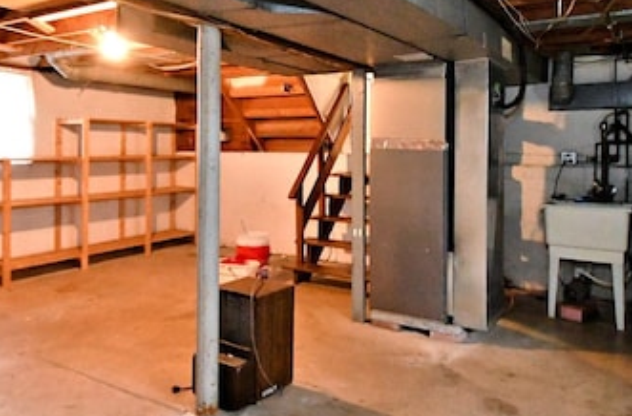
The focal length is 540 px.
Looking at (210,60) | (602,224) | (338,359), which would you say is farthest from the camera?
(602,224)

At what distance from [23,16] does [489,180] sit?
3.23m

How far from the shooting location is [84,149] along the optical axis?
510 centimetres

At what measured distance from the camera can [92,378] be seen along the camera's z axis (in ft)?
9.40

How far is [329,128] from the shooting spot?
4811 mm

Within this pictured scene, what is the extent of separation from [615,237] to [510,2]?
1772 millimetres

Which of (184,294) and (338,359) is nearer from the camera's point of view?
(338,359)

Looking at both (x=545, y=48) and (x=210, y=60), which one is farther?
(x=545, y=48)

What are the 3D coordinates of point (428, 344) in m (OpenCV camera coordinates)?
(0.69, 0.83, 3.52)

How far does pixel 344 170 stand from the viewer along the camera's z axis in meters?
5.29

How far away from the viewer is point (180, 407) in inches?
102

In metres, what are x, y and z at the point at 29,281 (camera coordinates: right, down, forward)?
(-2.55, 0.64, 4.75)

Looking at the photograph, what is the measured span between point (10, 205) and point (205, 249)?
9.70 ft

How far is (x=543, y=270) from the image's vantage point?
4.73 metres

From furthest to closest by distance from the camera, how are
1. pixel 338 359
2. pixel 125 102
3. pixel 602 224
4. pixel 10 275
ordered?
pixel 125 102 → pixel 10 275 → pixel 602 224 → pixel 338 359

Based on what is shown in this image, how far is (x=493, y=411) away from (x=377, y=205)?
5.00ft

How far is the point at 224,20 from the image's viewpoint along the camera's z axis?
2405 millimetres

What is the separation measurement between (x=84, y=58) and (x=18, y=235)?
1811 millimetres

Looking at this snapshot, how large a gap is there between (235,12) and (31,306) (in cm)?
299

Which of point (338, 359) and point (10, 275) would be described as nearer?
point (338, 359)

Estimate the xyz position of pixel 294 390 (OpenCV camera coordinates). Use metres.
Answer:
(-0.12, 0.91, 2.83)

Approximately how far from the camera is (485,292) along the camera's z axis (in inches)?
143

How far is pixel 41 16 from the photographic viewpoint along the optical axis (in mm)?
3196
